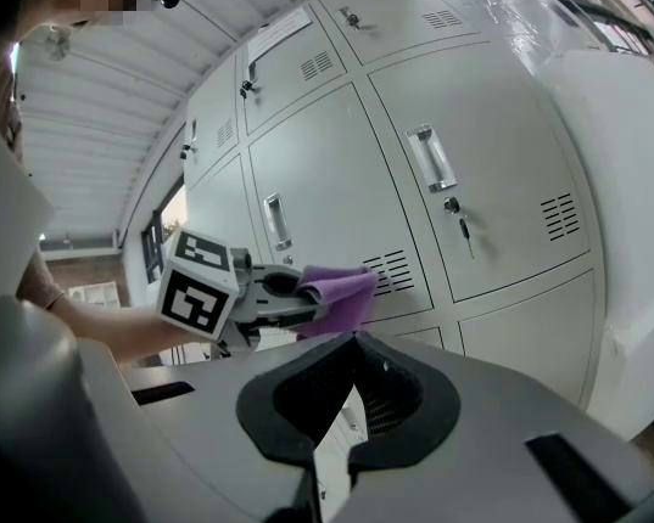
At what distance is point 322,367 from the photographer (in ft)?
0.26

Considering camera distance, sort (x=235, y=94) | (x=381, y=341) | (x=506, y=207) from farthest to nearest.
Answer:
(x=235, y=94) > (x=506, y=207) > (x=381, y=341)

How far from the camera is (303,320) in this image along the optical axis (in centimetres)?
21.5

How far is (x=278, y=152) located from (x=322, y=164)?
0.11 meters

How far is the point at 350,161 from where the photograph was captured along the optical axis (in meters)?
0.27

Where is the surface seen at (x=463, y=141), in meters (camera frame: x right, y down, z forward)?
(0.193, -0.171, 0.188)

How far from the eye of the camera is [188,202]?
50.1 cm

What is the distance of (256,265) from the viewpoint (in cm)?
24.6

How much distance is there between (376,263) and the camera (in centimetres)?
27.3

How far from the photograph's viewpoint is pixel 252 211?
0.37m

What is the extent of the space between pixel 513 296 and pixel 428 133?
27.5 cm

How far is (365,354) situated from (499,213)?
0.852 ft

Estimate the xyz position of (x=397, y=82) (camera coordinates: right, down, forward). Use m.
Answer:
(0.110, -0.300, 0.209)

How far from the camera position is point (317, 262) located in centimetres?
31.9

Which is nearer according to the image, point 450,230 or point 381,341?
point 381,341

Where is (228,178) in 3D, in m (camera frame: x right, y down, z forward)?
(-0.245, -0.196, 0.400)

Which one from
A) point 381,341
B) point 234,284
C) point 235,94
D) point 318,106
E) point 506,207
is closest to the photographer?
point 381,341

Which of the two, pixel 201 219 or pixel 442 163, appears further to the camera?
pixel 201 219

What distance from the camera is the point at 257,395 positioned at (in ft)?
0.18

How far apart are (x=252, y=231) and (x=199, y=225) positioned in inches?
9.27

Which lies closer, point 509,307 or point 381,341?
point 381,341

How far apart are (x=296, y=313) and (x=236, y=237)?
286mm

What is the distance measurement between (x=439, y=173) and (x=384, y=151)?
0.09 metres
